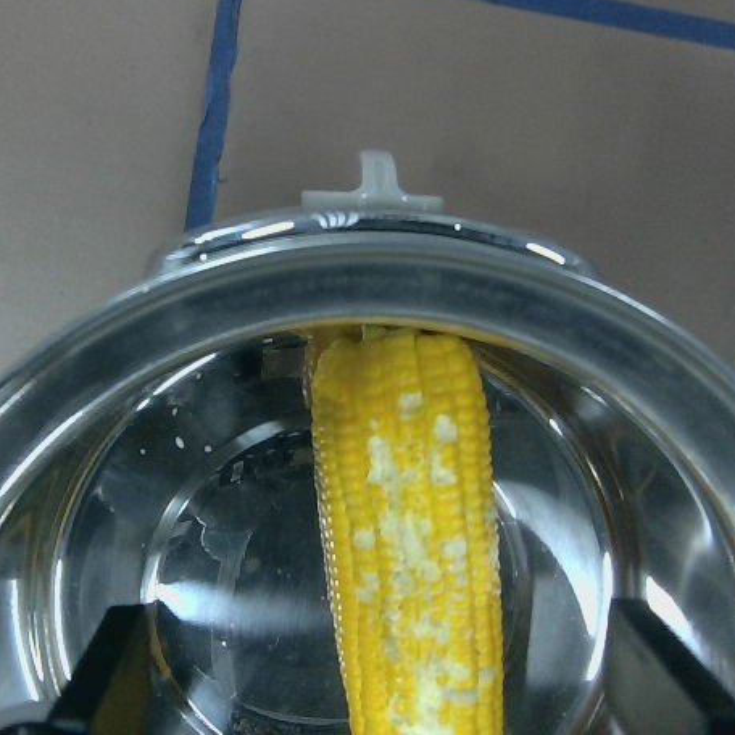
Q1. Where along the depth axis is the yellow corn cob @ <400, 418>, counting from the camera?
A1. 192 millimetres.

